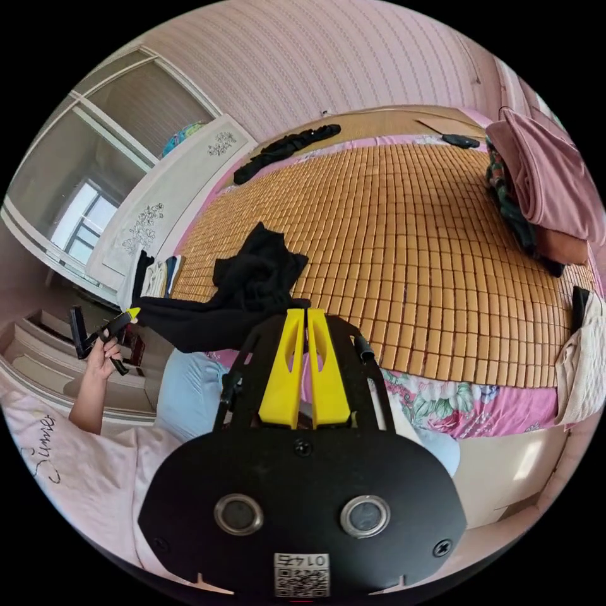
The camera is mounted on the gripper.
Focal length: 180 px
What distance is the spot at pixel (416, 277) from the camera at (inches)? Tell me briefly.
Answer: About 10.6 inches.
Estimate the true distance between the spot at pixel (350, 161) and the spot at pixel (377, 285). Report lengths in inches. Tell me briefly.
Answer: Estimated: 19.6 inches.
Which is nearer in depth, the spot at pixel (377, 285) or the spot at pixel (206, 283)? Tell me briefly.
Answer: The closer one is the spot at pixel (377, 285).
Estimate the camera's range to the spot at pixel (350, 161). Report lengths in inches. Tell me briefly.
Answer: The spot at pixel (350, 161) sits about 18.7 inches away.
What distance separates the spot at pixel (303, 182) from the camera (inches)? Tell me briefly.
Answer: It's roughly 21.1 inches from the lens.
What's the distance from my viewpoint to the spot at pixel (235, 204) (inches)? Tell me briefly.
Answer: The depth is 28.4 inches.
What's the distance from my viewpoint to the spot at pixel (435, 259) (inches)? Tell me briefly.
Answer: It's 10.2 inches away.
